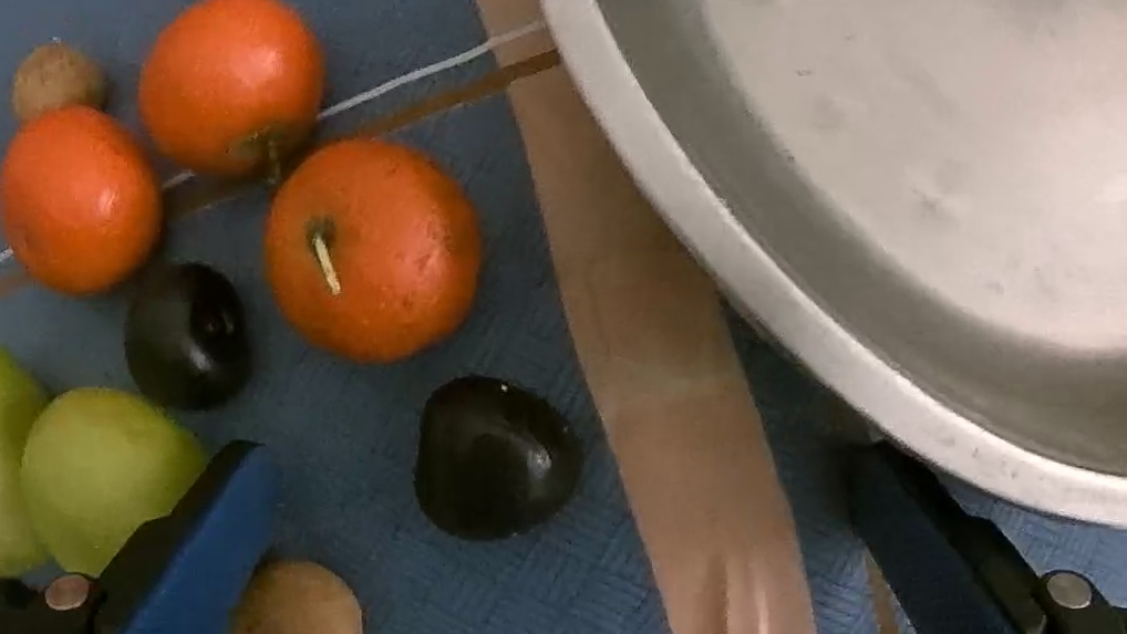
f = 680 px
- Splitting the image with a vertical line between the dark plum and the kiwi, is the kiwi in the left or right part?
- Left.
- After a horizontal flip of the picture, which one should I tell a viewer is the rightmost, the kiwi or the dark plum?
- The kiwi.
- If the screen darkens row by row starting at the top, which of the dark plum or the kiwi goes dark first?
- The dark plum.
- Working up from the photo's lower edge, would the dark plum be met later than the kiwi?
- Yes.
